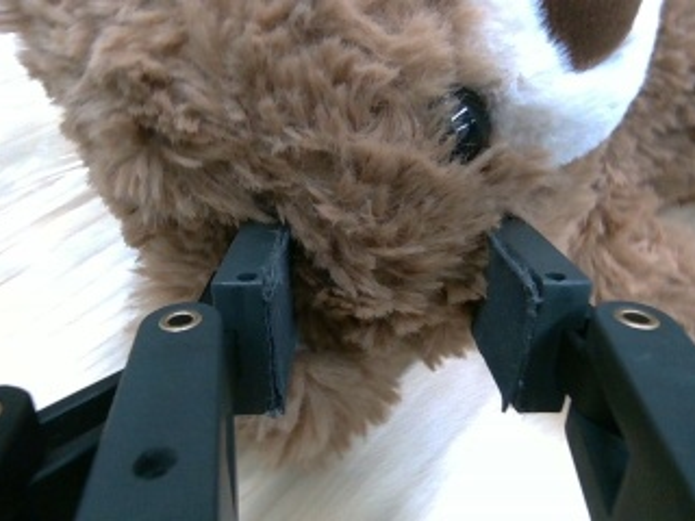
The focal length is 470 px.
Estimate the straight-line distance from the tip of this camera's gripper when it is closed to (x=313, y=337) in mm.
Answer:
26

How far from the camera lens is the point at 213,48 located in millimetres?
84

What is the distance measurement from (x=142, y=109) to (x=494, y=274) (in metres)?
0.075

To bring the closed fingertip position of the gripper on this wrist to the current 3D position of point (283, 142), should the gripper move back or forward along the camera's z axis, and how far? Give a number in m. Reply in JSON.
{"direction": "back", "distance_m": 0.020}

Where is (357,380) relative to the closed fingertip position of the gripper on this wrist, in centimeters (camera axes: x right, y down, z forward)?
(-0.3, 3.3, 0.3)

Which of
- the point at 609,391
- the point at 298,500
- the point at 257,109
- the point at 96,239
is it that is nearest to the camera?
the point at 609,391

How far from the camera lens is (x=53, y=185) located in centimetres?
16.2

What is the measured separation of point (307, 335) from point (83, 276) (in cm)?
8.3

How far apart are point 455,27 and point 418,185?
2.9 centimetres

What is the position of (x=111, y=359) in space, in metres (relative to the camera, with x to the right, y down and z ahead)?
(-0.067, 0.028, 0.135)

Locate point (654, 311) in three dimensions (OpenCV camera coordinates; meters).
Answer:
(0.050, 0.008, 0.075)

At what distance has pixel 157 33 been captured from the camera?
0.084 meters

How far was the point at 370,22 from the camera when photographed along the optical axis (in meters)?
0.084

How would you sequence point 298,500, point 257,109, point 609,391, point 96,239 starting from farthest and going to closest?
point 96,239
point 298,500
point 257,109
point 609,391

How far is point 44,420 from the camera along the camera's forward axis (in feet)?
0.212

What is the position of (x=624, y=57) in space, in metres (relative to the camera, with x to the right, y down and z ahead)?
(0.052, -0.038, 0.088)

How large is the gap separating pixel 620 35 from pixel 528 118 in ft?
0.069

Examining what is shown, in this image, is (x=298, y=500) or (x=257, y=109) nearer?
(x=257, y=109)

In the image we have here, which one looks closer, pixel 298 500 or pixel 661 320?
pixel 661 320

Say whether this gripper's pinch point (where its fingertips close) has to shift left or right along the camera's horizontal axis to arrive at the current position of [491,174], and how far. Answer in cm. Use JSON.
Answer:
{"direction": "right", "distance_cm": 2.3}

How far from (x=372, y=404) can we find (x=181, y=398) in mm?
65

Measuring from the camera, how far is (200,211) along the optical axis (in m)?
0.098

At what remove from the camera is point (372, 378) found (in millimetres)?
113

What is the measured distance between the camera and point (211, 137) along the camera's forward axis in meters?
0.088

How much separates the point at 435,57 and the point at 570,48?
26 millimetres

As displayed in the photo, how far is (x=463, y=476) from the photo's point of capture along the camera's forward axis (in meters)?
0.132
